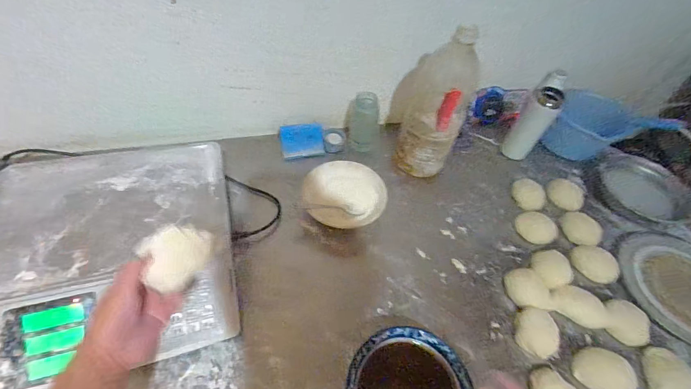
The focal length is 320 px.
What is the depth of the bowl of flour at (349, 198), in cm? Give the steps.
Opposite edges: (300, 194), (387, 194)
True size: about 18.0 cm
Size in the image = 387 - 300 = 87 px
Depth = focal length * true size / size in the image = 320 * 18.0 / 87 = 66.2 cm
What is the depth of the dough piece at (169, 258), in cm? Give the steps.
Opposite edges: (134, 252), (213, 252)
True size: about 8.6 cm
Size in the image = 213 - 134 = 79 px
Depth = focal length * true size / size in the image = 320 * 8.6 / 79 = 34.8 cm
